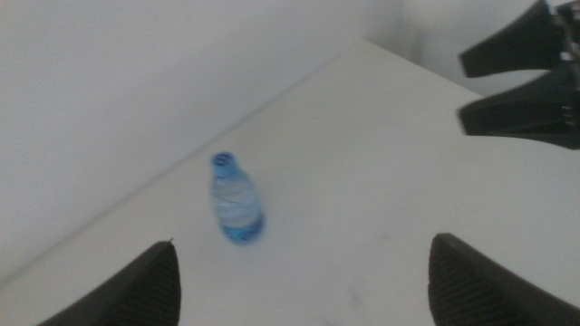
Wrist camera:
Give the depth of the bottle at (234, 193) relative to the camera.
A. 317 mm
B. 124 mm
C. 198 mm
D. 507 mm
D
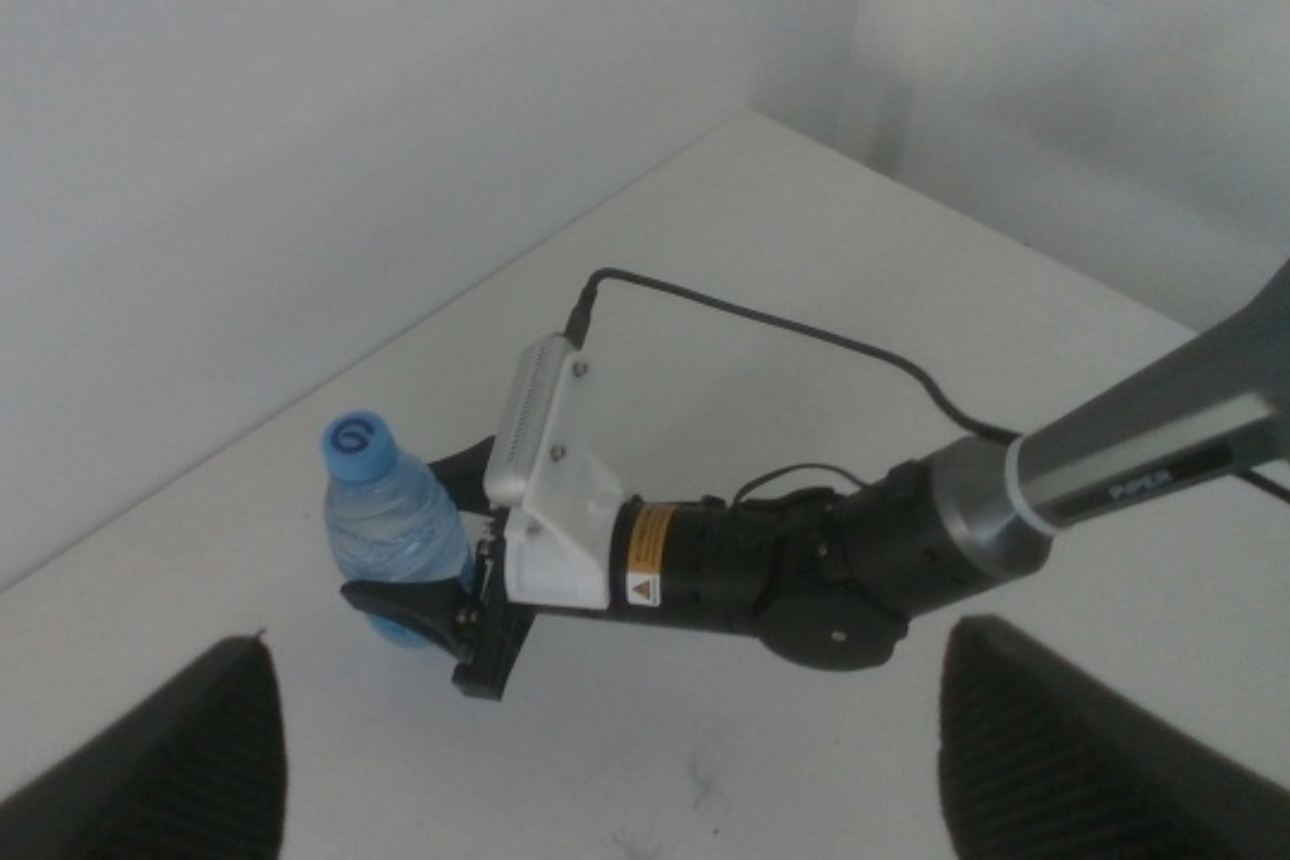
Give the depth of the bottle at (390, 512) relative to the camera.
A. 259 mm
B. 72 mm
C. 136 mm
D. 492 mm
D
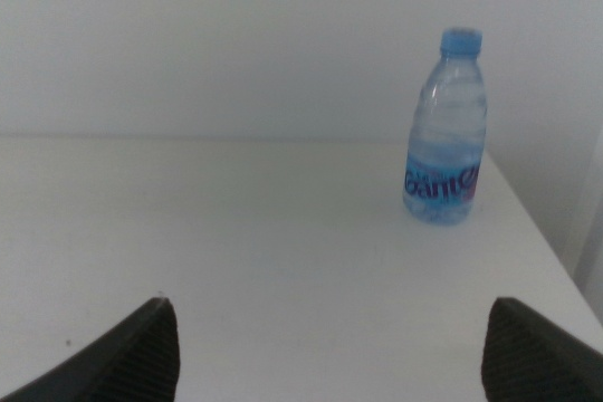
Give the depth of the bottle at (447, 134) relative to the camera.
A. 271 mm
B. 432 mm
B
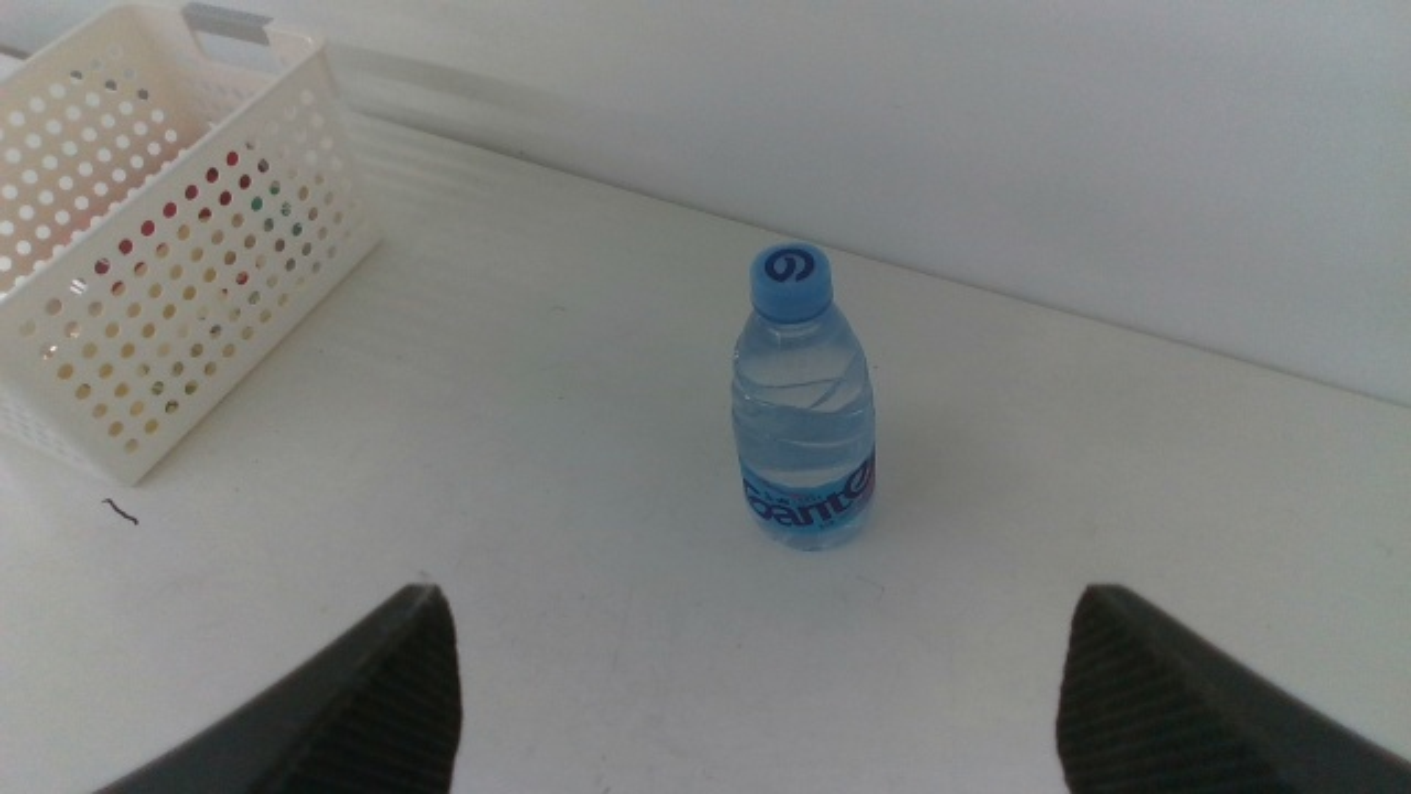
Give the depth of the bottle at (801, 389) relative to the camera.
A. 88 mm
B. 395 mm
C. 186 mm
B
